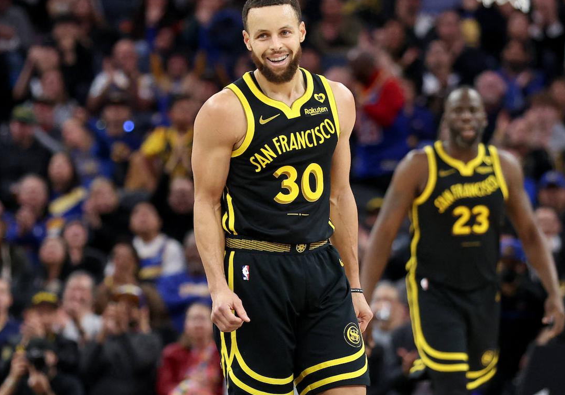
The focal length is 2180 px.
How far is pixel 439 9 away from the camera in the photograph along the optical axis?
1183 inches

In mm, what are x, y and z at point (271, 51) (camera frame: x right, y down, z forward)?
(-52, -691, 10280)

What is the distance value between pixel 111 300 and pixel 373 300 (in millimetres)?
2459

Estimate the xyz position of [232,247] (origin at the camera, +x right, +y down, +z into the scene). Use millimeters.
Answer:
(-242, 246, 10625)

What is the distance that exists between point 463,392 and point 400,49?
46.8ft

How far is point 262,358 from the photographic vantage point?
10.5m

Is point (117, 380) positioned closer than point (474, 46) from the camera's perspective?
Yes

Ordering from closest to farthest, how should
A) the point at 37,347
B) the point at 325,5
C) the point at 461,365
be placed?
the point at 461,365
the point at 37,347
the point at 325,5

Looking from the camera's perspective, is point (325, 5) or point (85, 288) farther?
point (325, 5)

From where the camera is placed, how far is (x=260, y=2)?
10.3 m

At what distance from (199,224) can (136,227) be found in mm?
13657

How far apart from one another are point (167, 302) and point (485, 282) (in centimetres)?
832

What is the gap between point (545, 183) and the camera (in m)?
22.7

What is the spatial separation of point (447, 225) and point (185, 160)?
1075 centimetres

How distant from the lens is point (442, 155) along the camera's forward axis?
15.0 meters

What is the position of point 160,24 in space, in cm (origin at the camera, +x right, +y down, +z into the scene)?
(-176, -249, 3137)

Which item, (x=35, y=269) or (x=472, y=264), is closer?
(x=472, y=264)

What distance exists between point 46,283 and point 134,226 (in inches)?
51.1

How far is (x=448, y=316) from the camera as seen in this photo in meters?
14.7

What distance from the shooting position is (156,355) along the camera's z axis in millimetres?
20331

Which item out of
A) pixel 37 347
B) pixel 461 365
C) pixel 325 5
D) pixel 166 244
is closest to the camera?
pixel 461 365

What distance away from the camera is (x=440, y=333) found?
1460 cm

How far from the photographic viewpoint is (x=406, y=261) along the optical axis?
2238 centimetres
